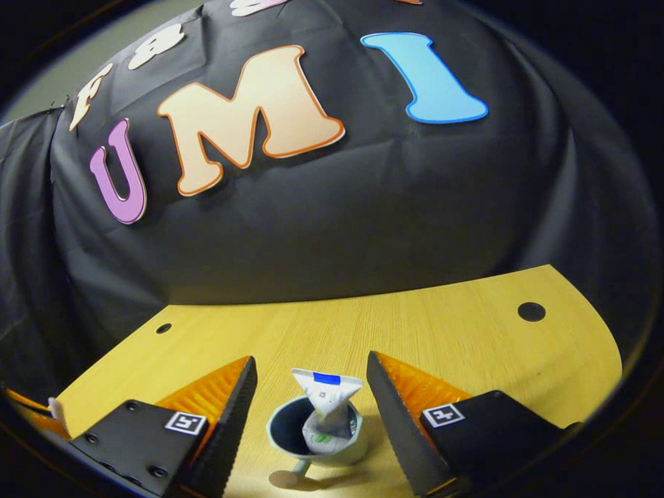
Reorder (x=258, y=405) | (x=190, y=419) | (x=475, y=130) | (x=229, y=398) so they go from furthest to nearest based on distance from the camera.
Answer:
(x=475, y=130) > (x=258, y=405) > (x=229, y=398) > (x=190, y=419)

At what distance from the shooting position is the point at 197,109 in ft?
1.163

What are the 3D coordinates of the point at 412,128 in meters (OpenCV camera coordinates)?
(0.145, -0.238, 0.346)

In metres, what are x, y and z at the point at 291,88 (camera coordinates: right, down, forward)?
(-0.065, -0.346, 0.342)

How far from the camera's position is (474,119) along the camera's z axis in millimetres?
309

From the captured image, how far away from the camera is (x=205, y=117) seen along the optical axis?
365 mm

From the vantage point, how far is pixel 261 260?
19.26 inches

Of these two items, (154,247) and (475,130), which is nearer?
(475,130)

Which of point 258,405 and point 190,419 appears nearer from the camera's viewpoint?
point 190,419

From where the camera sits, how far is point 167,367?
0.330m

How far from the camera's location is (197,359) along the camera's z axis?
1.169 feet

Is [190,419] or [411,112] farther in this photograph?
[411,112]

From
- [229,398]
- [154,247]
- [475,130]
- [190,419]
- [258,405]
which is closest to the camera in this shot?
[190,419]

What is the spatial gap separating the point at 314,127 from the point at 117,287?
849 millimetres

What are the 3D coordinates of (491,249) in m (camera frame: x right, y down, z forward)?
(0.327, -0.004, 0.400)

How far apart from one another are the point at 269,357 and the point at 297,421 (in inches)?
7.61

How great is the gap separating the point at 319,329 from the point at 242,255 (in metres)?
0.247

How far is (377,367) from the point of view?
0.122 meters

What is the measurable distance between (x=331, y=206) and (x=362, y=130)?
16.9 centimetres

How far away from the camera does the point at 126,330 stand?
59.4cm

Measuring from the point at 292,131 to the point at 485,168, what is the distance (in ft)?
1.183

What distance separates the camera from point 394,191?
39.4 centimetres

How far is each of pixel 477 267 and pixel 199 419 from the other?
1.665 ft
